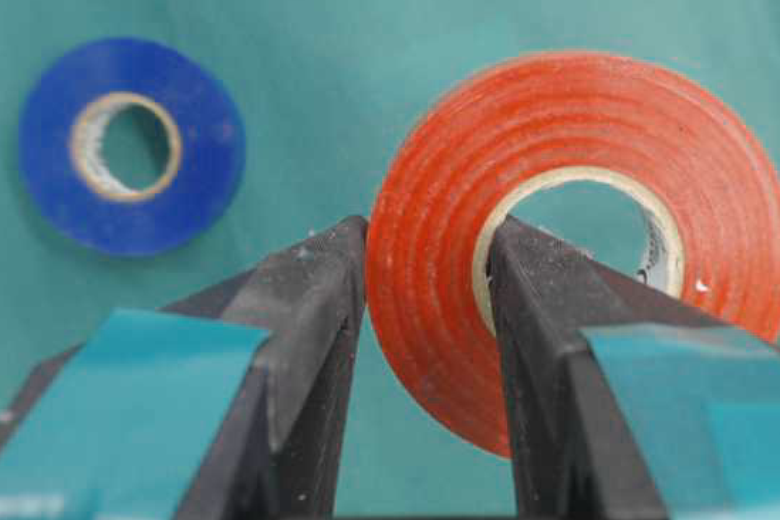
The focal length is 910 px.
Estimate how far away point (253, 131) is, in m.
0.335
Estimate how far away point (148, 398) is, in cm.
8.8
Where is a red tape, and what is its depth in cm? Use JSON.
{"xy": [593, 112], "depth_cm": 14.4}
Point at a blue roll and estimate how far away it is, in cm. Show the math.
Pixel: (107, 77)
Edges: (35, 88), (223, 208)
Apparent size = √((223 - 35)² + (208 - 88)²) = 223 px
Real size ≈ 8.0 cm
Distance = focal length · real size / apparent size = 910 · 8.0 / 223 = 32.6 cm
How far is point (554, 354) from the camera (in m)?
0.095
